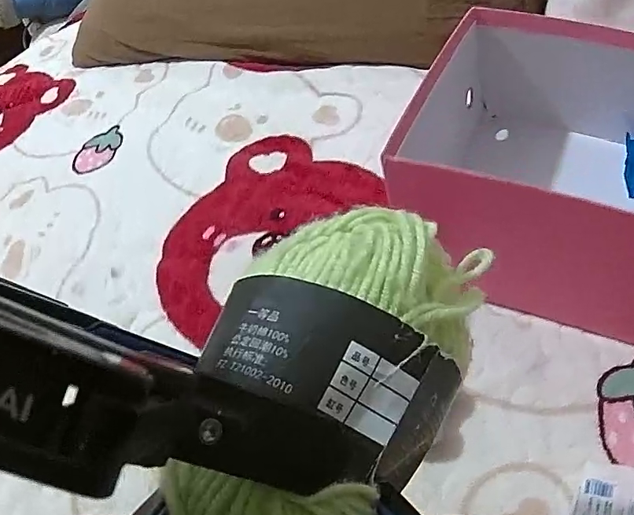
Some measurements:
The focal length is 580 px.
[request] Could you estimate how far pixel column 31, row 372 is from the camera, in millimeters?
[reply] Roughly 68 mm.
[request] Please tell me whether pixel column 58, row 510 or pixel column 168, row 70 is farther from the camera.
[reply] Pixel column 168, row 70.
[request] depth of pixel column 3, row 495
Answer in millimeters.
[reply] Roughly 321 mm.
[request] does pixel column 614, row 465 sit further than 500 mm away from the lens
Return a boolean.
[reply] False
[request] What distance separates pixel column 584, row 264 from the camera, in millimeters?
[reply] Roughly 303 mm.
